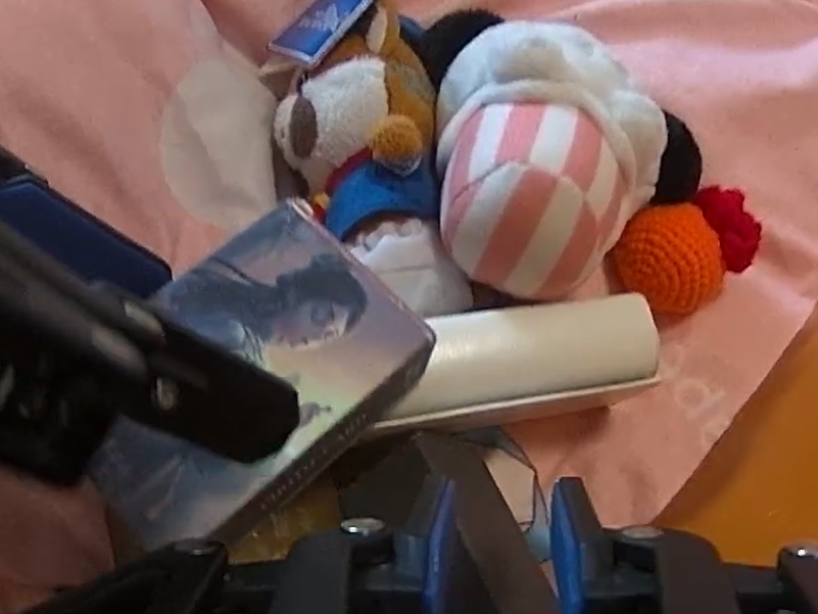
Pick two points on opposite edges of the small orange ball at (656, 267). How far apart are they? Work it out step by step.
Actual size: about 3.9 cm
Endpoints: (626, 288), (713, 230)
Size in the image = sqrt((713 - 626)^2 + (288 - 230)^2) = 105 px
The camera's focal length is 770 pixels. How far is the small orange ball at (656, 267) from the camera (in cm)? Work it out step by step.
Depth = focal length * actual size / size in the image = 770 * 3.9 / 105 = 28.6 cm
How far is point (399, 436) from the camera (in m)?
0.226
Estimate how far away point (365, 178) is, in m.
0.240
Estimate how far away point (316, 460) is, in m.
0.174
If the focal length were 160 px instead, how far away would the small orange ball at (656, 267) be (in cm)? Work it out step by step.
Depth = focal length * actual size / size in the image = 160 * 3.9 / 105 = 5.9 cm
